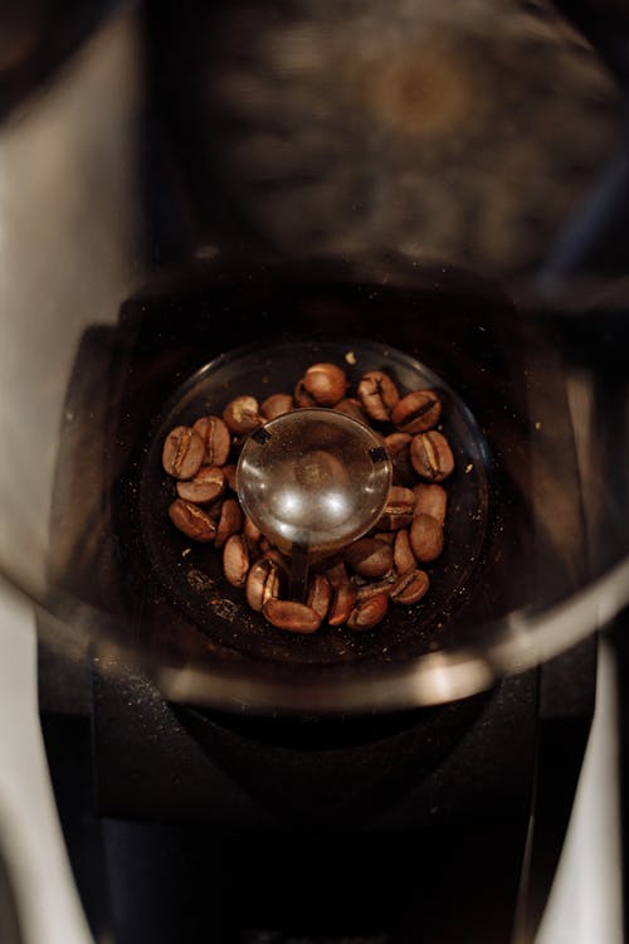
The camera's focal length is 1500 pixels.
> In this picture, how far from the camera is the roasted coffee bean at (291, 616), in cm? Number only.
28.3
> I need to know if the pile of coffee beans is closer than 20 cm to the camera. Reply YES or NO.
NO.
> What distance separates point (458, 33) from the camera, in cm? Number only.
29.8
